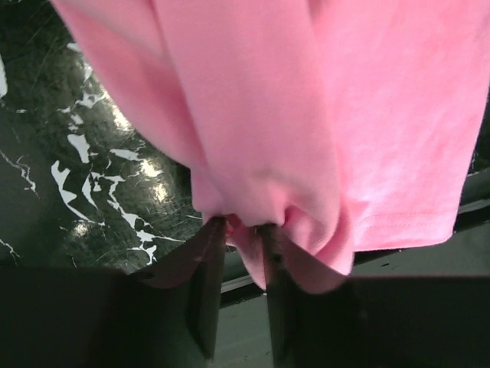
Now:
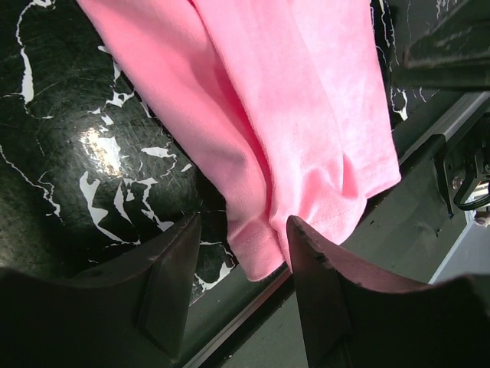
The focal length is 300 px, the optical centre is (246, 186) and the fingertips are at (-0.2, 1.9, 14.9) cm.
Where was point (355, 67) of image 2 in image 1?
[437, 89]
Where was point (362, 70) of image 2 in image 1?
[449, 94]
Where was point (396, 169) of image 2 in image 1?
[445, 228]
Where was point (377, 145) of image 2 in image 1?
[428, 193]
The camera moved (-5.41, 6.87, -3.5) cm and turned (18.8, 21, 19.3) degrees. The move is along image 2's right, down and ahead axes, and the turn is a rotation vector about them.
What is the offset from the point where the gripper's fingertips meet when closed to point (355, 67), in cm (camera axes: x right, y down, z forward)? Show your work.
Same point in image 1: (437, 89)
Lens distortion: small
Corrected for the turn = (437, 89) rotated by (-18.8, -21, -19.3) degrees = (282, 165)
Parallax in y = 165 − 67 = 98 px
Pixels from centre = 165 − 186 = -21 px
Depth = (focal length × move down − pixels from centre × move ahead) / parallax = (300 × 6.87 − (-21) × (-3.5)) / 98 = (2061 − 73.5) / 98 = 1987.5 / 98 = 20.3 cm
Right of the camera = (x − centre x) × depth / focal length = (355 − 246) × 20.3 / 300 = 7.4 cm
Down from the camera = (y − centre y) × depth / focal length = (67 − 186) × 20.3 / 300 = -8.1 cm
From the fingertips = (right, down, depth) − fingertips = (7.4, -8.1, 20.3) − (-0.2, 1.9, 14.9) = (7.6, -10.0, 5.4) cm
If I closed now, would that point be between the fingertips? no
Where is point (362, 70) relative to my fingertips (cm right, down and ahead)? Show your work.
Same point in image 1: (449, 94)
Lens distortion: small
Corrected for the turn = (449, 94) rotated by (-18.8, -21, -19.3) degrees = (292, 166)
Parallax in y = 166 − 70 = 96 px
Pixels from centre = 166 − 186 = -20 px
Depth = (focal length × move down − pixels from centre × move ahead) / parallax = (300 × 6.87 − (-20) × (-3.5)) / 96 = (2061 − 70) / 96 = 1991 / 96 = 20.7 cm
Right of the camera = (x − centre x) × depth / focal length = (362 − 246) × 20.7 / 300 = 8.0 cm
Down from the camera = (y − centre y) × depth / focal length = (70 − 186) × 20.7 / 300 = -8.0 cm
From the fingertips = (right, down, depth) − fingertips = (8.0, -8.0, 20.7) − (-0.2, 1.9, 14.9) = (8.2, -9.9, 5.8) cm
If I closed now, would that point be between the fingertips? no
